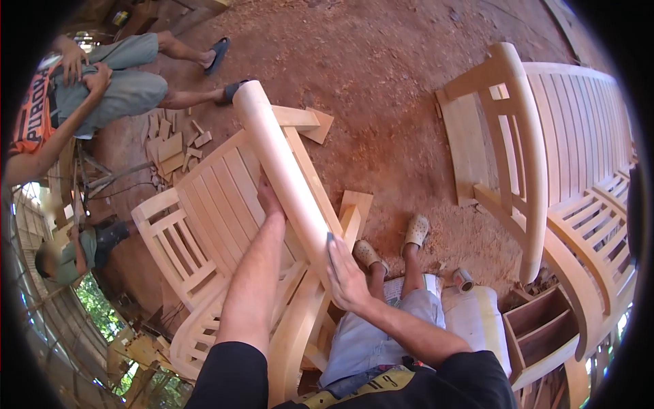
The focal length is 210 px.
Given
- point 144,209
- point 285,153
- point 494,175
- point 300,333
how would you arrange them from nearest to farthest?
1. point 285,153
2. point 300,333
3. point 144,209
4. point 494,175

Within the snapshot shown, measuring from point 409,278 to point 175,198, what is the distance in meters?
1.19

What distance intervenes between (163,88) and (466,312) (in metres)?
1.82

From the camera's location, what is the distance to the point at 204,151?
125.4 centimetres

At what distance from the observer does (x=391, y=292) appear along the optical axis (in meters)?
1.08

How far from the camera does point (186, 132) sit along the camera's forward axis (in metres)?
1.19

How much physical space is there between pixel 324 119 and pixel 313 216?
719 millimetres

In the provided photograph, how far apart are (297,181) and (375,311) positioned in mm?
316

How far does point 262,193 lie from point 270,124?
0.562 ft

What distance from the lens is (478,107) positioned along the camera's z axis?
73.2 cm

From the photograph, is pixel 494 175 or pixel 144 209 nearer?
pixel 144 209

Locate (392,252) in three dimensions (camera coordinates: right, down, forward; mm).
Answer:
(414, 222, 1187)

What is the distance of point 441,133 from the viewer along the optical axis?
2.785 feet

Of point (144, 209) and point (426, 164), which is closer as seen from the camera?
point (144, 209)

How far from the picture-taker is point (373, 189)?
1.06 metres

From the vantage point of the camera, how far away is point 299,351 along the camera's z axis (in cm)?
42.0

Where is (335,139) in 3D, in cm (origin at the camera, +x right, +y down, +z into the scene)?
(6.7, -38.3, 101.7)

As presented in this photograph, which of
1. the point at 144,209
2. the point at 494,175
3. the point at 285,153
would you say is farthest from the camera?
the point at 494,175

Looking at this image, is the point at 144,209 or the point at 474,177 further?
the point at 474,177

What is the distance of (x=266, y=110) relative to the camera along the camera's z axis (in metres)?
0.39

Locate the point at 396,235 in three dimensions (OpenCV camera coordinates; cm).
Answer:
(41.9, 11.5, 113.8)

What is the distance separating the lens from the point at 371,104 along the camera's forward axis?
0.89 m

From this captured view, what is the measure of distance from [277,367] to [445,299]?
115.4 cm
